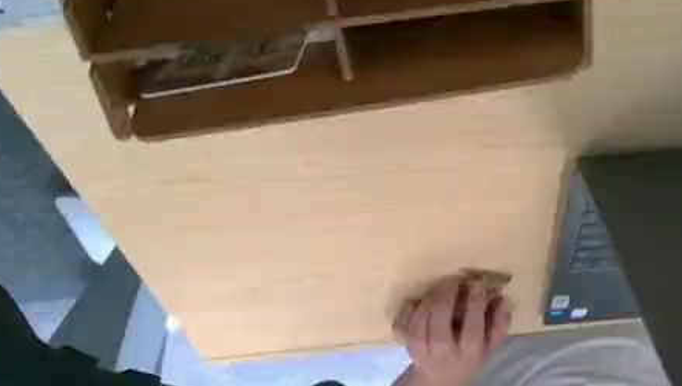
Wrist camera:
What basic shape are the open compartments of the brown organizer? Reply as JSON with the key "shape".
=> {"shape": "rectangular"}
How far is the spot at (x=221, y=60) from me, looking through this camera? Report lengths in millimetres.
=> 256mm
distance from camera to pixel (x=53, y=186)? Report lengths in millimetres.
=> 1579mm
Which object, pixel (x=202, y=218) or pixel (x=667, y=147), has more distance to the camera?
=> Pixel (x=202, y=218)
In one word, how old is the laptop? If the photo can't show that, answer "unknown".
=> Unknown
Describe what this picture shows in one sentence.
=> A hand holds a small brownish object on a light wooden desk, with a brown compartmented organizer at the top and part of a dark laptop on the right.
